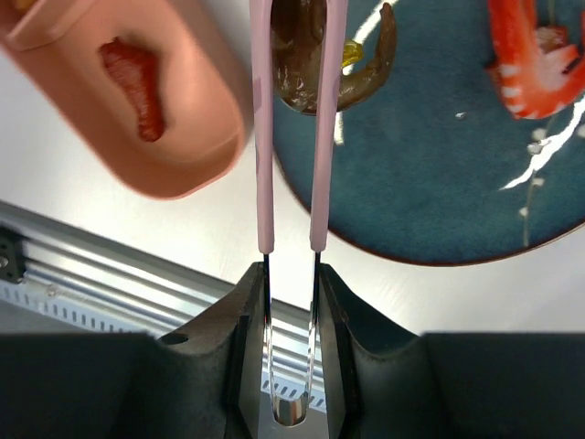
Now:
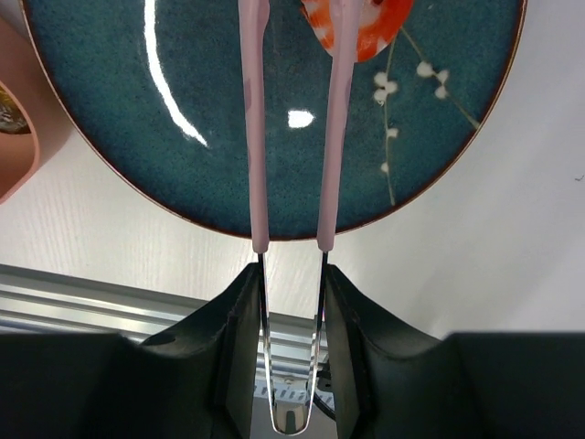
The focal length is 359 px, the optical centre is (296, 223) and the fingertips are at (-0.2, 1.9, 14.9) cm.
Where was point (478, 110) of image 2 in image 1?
out of view
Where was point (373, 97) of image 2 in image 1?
[527, 148]
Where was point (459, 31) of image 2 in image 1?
out of view
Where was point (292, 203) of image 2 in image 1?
[427, 231]
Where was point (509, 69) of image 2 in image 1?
out of view
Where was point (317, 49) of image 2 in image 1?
[490, 102]
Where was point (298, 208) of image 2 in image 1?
[432, 236]
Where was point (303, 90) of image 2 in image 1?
[465, 134]
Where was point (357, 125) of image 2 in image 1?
[505, 170]
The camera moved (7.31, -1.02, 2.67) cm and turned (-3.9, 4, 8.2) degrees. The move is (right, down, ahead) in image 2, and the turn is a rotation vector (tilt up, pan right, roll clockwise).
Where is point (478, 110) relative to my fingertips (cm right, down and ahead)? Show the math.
Same point in image 1: out of view, so can't triangulate
Estimated depth ≈ 17.3 cm
Right of the camera = (x − centre x) × depth / focal length = (478 − 296) × 17.3 / 359 = 8.8 cm
Down from the camera = (y − centre y) × depth / focal length = (110 − 223) × 17.3 / 359 = -5.4 cm
Offset = (right, down, depth) − fingertips = (8.8, -5.4, 17.3) − (-0.2, 1.9, 14.9) = (9.0, -7.3, 2.4) cm
Would the fingertips close on that exact spot? no
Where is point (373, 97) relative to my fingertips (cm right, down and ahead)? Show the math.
Same point in image 1: (527, 148)
Lens distortion: small
Without the rotation = (527, 148) rotated by (3.9, -4, -8.2) degrees = (483, 96)
Shift in x = 483 − 373 = 110 px
Pixels from centre = 483 − 296 = 187 px
Depth = (focal length × move right − pixels from centre × move ahead) / shift = (359 × 7.31 − 187 × 2.67) / 110 = (2624.29 − 499.29) / 110 = 2125 / 110 = 19.3 cm
Right of the camera = (x − centre x) × depth / focal length = (373 − 296) × 19.3 / 359 = 4.1 cm
Down from the camera = (y − centre y) × depth / focal length = (97 − 223) × 19.3 / 359 = -6.8 cm
Offset = (right, down, depth) − fingertips = (4.1, -6.8, 19.3) − (-0.2, 1.9, 14.9) = (4.3, -8.7, 4.4) cm
Would the fingertips close on that exact spot? no
